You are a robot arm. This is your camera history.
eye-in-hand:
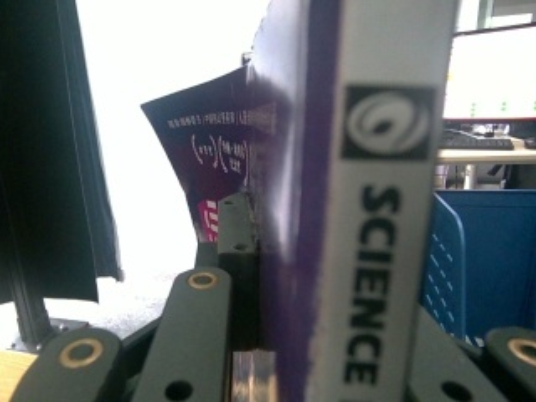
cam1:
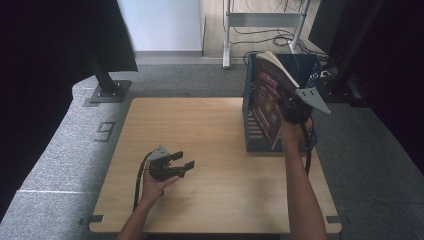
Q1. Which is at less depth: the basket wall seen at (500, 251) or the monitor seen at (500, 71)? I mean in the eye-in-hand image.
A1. basket wall

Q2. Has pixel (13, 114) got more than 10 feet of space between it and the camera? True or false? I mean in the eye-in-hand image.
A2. false

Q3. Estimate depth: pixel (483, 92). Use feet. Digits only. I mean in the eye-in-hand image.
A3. 5.4

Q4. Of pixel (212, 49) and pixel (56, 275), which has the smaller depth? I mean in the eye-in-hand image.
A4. pixel (56, 275)

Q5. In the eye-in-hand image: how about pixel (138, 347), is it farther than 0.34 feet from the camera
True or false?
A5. false

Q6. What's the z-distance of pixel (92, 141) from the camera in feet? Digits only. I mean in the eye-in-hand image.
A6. 5.7

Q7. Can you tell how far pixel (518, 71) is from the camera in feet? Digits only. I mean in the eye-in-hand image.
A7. 5.1

